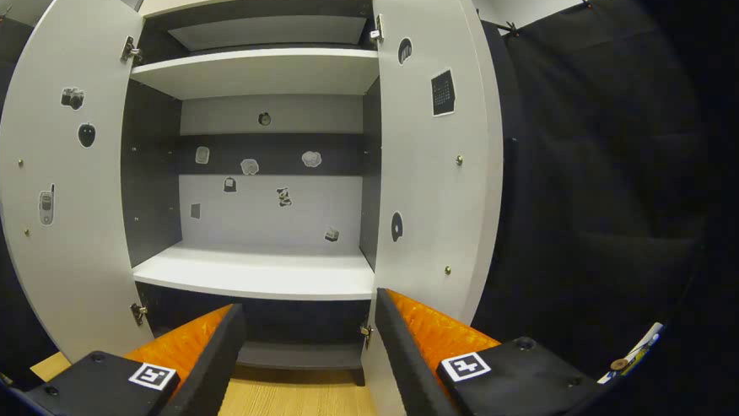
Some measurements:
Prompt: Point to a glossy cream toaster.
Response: There isn't a glossy cream toaster in this view.

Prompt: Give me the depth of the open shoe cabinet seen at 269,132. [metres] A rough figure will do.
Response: 0.64 m

